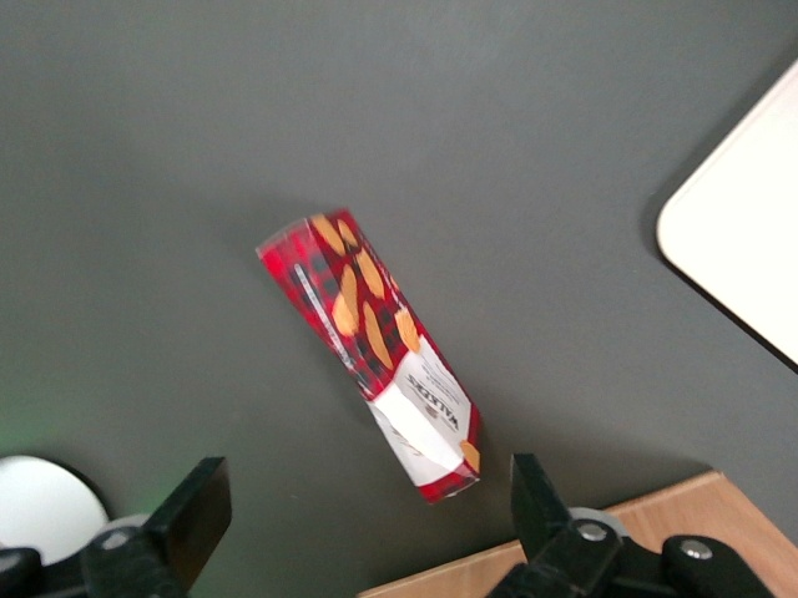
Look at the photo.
Suppose the picture is rotated 270 degrees clockwise. Is the tray seen at 748,238 then in the top or bottom half? top
If the image were rotated by two quarter turns, would the tray seen at 748,238 sit on the left or right? left
